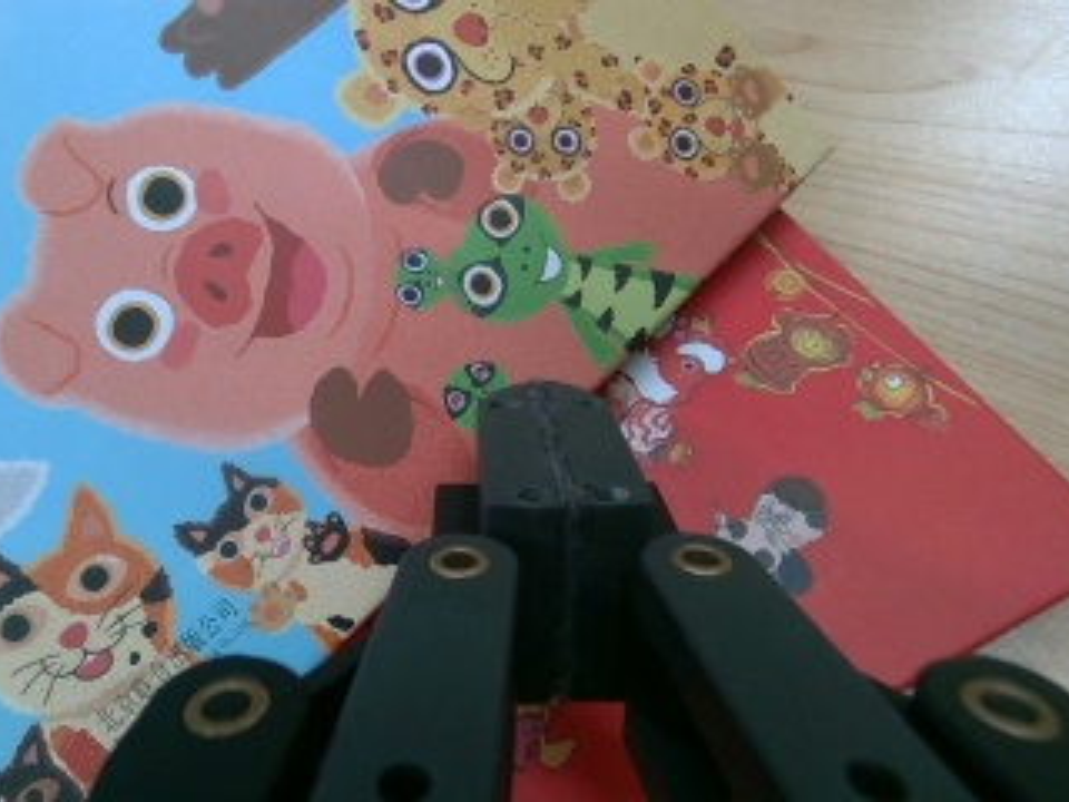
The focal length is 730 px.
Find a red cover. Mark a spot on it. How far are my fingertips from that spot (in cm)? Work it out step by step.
Where the fingertips would meet: at (533, 443), depth ≈ 11.2 cm
Red cover: at (820, 442), depth ≈ 10.8 cm
Forward = object depth - fingertip depth = 10.8 - 11.2 = -0.4 cm
Right of the fingertips ≈ 4.3 cm
Down from the fingertips ≈ 0.0 cm
Straight-line distance = √(forward² + right² + down²) = √((-0.4)² + 4.3² + 0.0²) = 4.3 cm
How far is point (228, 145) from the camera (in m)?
0.117
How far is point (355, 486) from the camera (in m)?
0.091
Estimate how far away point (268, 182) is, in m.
0.117
